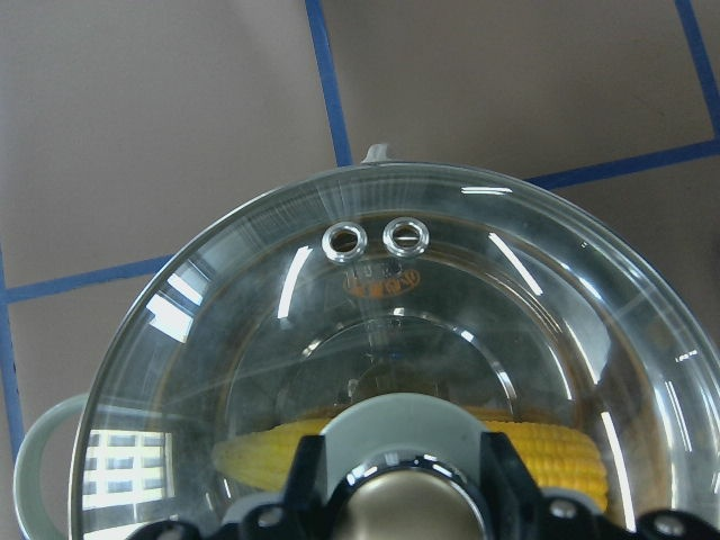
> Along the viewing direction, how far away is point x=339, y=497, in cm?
14.0
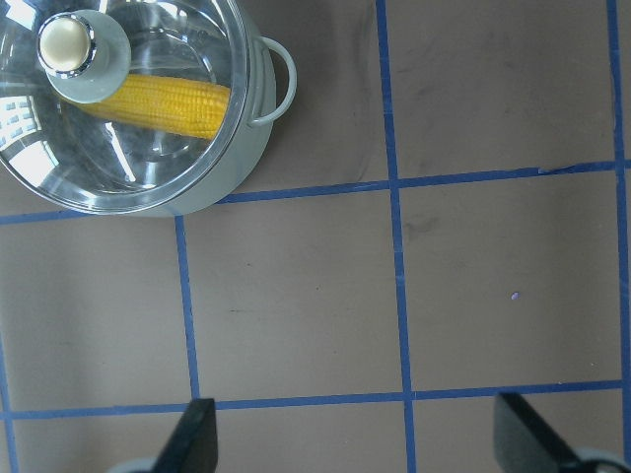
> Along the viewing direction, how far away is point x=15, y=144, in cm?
39.4
